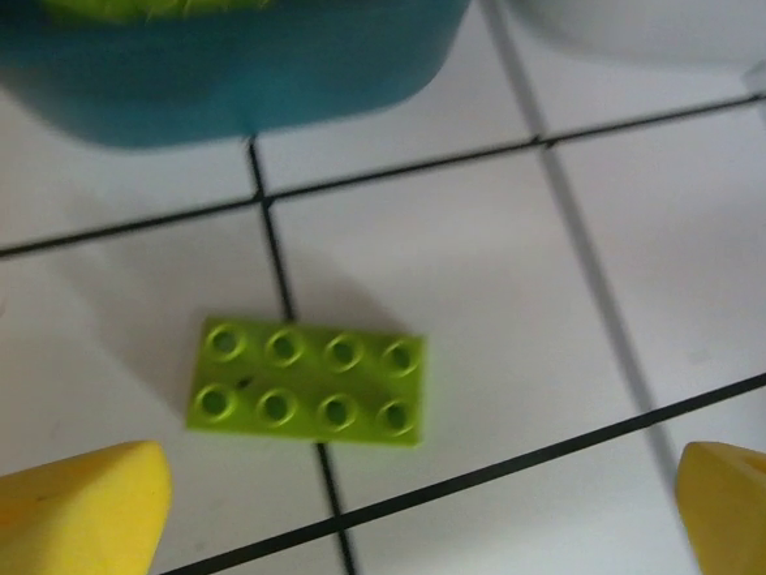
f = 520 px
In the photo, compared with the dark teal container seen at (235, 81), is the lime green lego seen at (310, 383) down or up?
down
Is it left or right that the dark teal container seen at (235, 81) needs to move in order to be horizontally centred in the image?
right
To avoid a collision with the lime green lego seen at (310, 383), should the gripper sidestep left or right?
right
